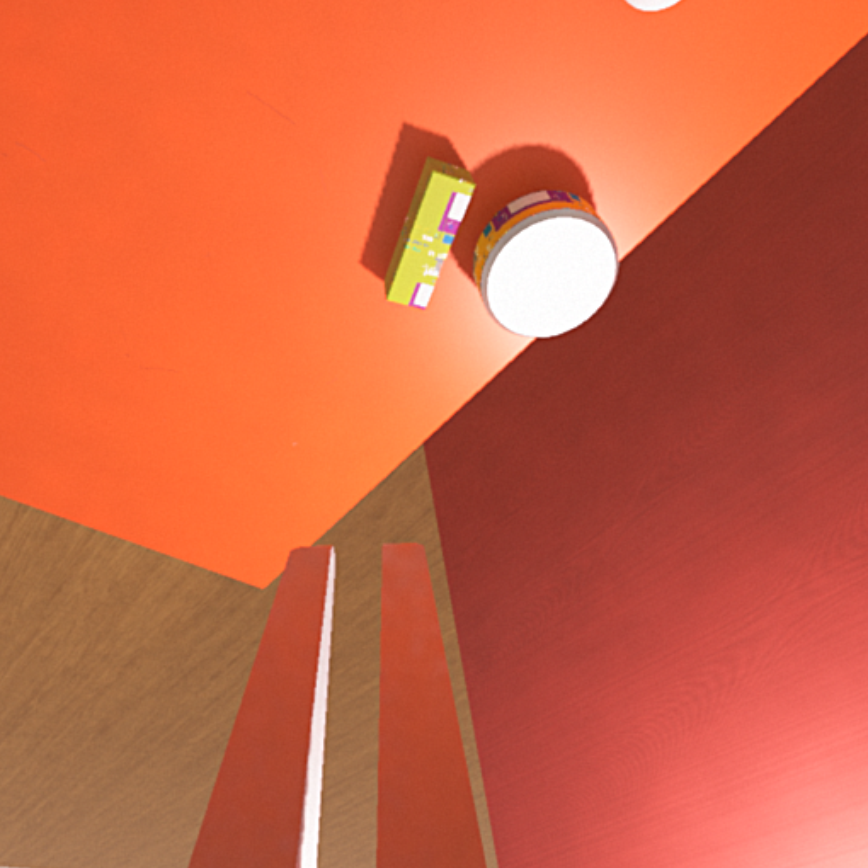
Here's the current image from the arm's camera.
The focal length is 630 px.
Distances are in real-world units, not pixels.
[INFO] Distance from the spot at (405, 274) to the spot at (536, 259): 0.078 meters
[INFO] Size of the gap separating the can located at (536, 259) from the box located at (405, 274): 0.021 meters
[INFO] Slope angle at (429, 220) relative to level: 0 deg
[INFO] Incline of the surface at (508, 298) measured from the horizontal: 0 deg
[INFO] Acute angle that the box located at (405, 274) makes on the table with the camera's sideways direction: 69 deg
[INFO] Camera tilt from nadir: 42 deg
